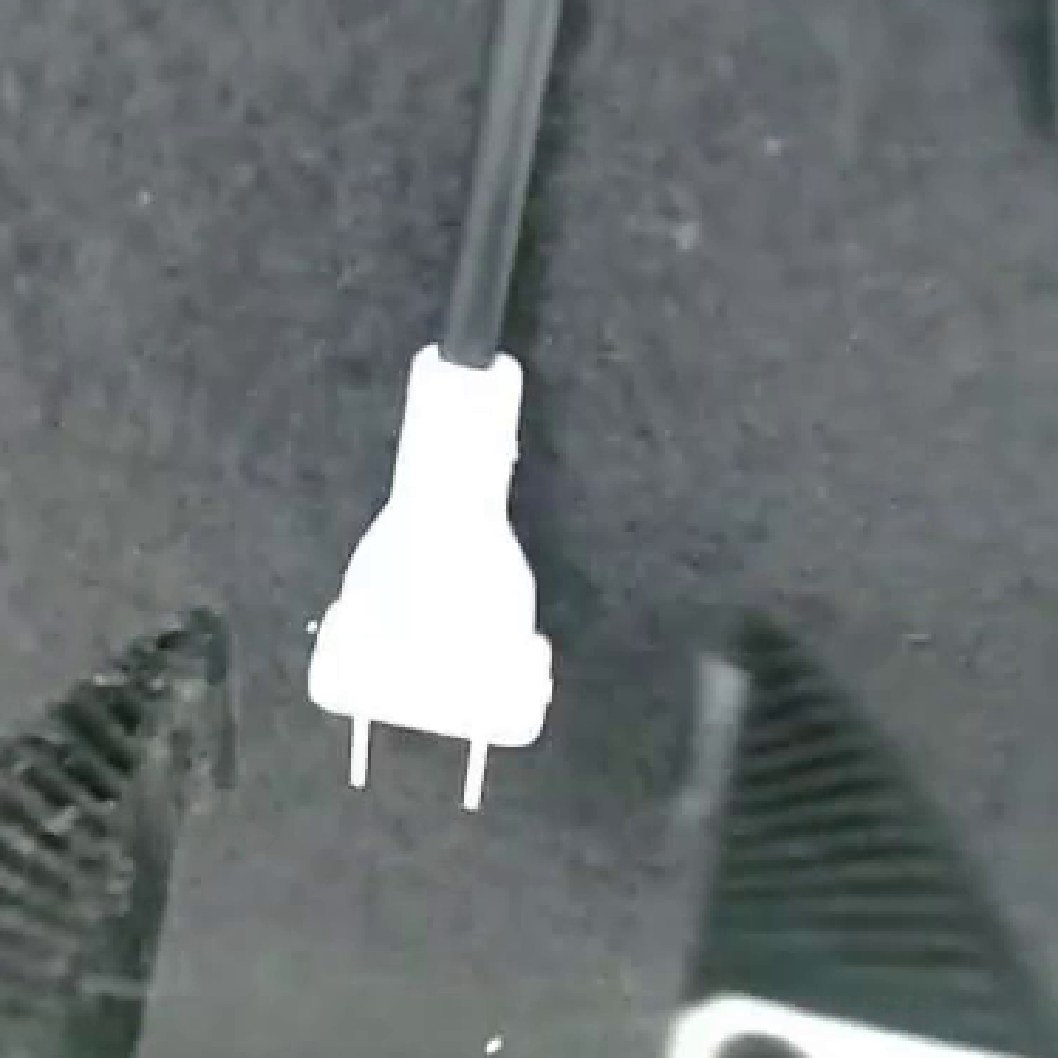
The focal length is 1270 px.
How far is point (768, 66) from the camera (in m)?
0.10
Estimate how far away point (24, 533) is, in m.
0.14
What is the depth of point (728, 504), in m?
0.12
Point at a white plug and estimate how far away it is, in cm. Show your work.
Position in the image: (428, 646)
Edge pixels: (421, 730), (488, 368)
Apparent size = sqrt((488 - 421)^2 + (730 - 368)^2) = 368 px
Physical size: about 3.5 cm
Depth = focal length * physical size / apparent size = 1270 * 3.5 / 368 = 12.1 cm
